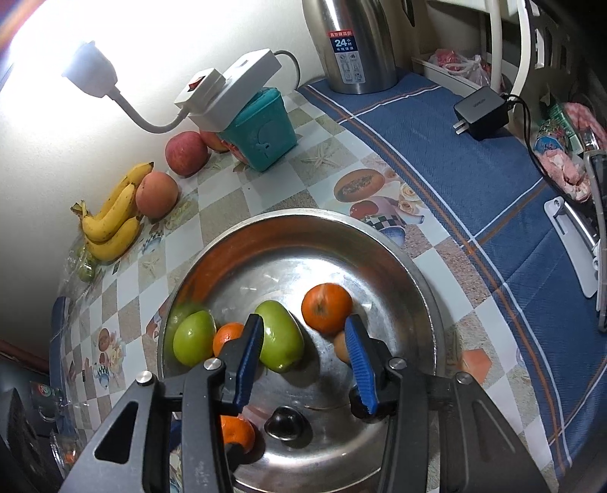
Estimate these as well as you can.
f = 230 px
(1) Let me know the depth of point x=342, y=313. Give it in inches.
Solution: 6
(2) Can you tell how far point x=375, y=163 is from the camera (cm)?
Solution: 22
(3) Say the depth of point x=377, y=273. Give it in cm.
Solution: 17
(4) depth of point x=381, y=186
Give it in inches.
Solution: 8
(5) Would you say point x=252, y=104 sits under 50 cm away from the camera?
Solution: Yes
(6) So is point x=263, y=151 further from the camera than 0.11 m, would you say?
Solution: Yes
